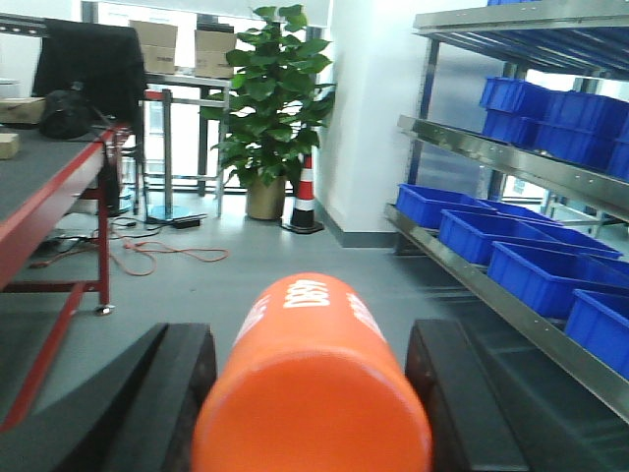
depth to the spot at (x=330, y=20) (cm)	310
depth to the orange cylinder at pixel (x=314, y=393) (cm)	9
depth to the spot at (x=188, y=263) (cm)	244
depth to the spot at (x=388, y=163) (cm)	267
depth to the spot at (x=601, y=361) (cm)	144
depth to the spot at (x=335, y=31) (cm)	299
